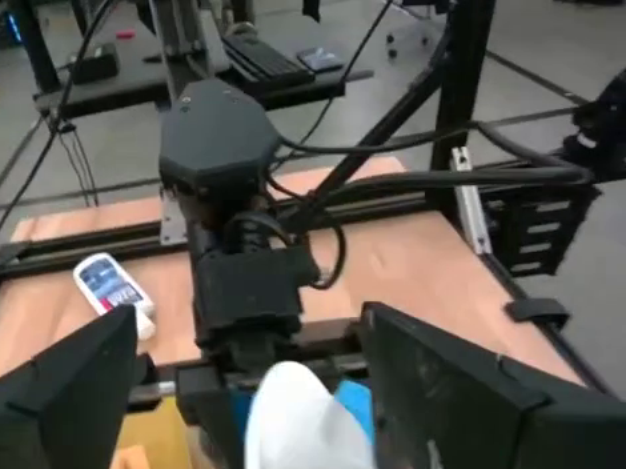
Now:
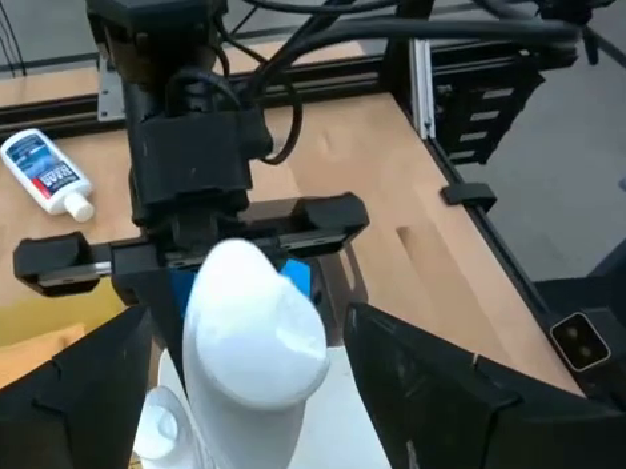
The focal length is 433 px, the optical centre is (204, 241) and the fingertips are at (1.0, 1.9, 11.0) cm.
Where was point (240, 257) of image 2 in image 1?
[294, 378]
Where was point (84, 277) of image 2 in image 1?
[149, 396]
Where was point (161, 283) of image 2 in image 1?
[221, 408]
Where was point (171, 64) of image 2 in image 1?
[228, 210]
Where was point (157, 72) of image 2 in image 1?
[216, 216]
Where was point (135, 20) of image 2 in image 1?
[198, 179]
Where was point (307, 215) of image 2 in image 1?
[357, 337]
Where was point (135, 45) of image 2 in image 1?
[198, 196]
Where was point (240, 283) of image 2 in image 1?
[295, 402]
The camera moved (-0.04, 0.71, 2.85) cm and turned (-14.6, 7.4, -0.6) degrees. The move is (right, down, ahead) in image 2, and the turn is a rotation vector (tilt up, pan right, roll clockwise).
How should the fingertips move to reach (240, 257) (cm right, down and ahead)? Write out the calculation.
Match in image 1: (294, 378)
Lens distortion: small
Corrected for the turn = (294, 378) rotated by (14.6, -7.4, 0.6) degrees = (233, 262)
Parallax in x = 233 − 240 = -7 px, too small to triangulate
Depth ≈ 9.1 cm
Right of the camera = (x − centre x) × depth / focal length = (240 − 204) × 9.1 / 433 = 0.8 cm
Down from the camera = (y − centre y) × depth / focal length = (257 − 241) × 9.1 / 433 = 0.3 cm
Offset = (right, down, depth) − fingertips = (0.8, 0.3, 9.1) − (1.0, 1.9, 11.0) = (-0.2, -1.6, -1.9) cm
Between the fingers? no
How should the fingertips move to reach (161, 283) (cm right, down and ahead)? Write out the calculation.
Match in image 1: (221, 408)
Lens distortion: small
Corrected for the turn = (221, 408) rotated by (14.6, -7.4, 0.6) degrees = (164, 290)
Parallax in y = 290 − 283 = 7 px, too small to triangulate
Depth ≈ 21.0 cm
Right of the camera = (x − centre x) × depth / focal length = (161 − 204) × 21.0 / 433 = -2.1 cm
Down from the camera = (y − centre y) × depth / focal length = (283 − 241) × 21.0 / 433 = 2.0 cm
Offset = (right, down, depth) − fingertips = (-2.1, 2.0, 21.0) − (1.0, 1.9, 11.0) = (-3.1, 0.1, 10.0) cm
Between the fingers? no
